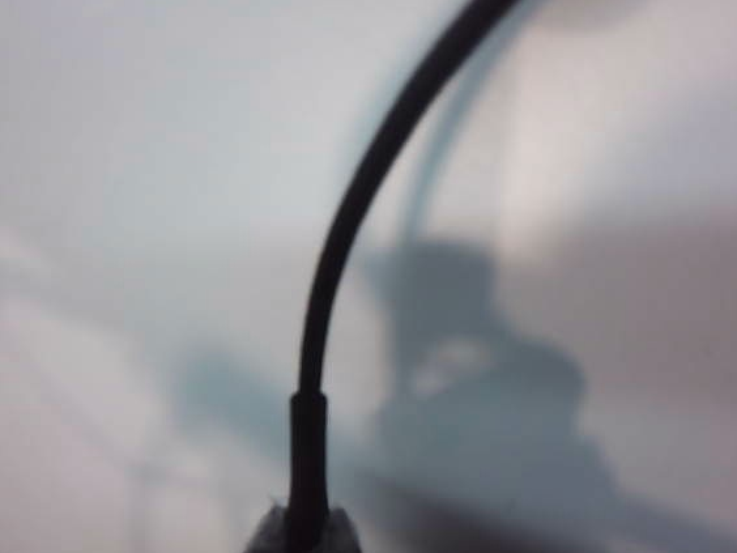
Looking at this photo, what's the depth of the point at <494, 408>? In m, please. 0.098 m
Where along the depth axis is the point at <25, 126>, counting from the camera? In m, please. 0.118 m
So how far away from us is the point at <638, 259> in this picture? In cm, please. 7.5 cm
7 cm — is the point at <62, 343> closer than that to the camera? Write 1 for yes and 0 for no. 0
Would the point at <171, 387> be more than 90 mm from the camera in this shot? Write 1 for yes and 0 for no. 1
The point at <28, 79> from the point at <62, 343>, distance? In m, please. 0.073 m
